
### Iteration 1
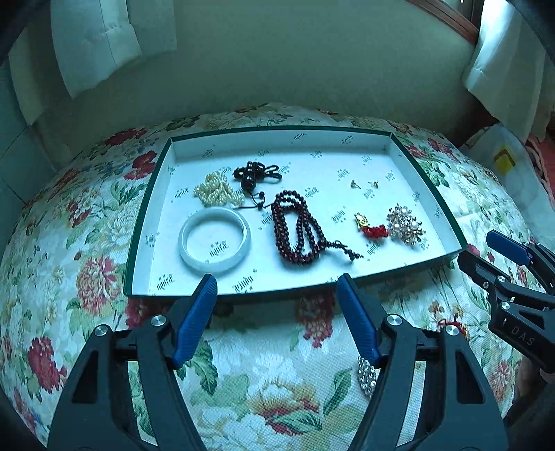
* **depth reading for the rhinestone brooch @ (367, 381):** 12.3 cm.
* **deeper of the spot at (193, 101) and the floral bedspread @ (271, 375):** The spot at (193, 101).

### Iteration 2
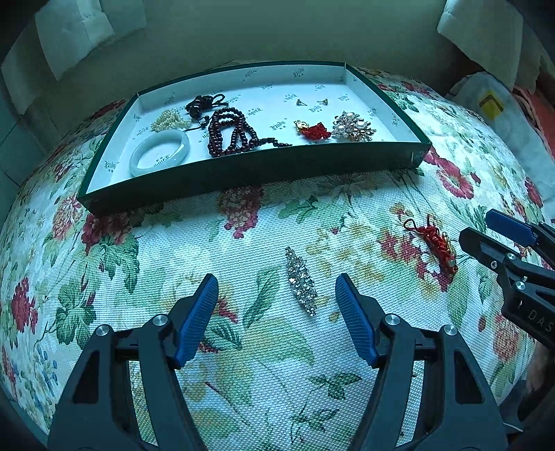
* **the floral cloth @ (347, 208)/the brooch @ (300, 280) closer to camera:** The brooch.
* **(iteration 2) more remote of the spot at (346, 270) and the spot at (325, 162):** The spot at (325, 162).
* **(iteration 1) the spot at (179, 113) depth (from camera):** 40.7 cm.
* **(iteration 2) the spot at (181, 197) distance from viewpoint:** 16.2 cm.
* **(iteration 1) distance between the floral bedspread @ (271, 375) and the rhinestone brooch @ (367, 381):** 7.6 cm.
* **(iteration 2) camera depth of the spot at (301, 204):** 15.9 cm.
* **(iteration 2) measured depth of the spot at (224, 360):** 10.5 cm.
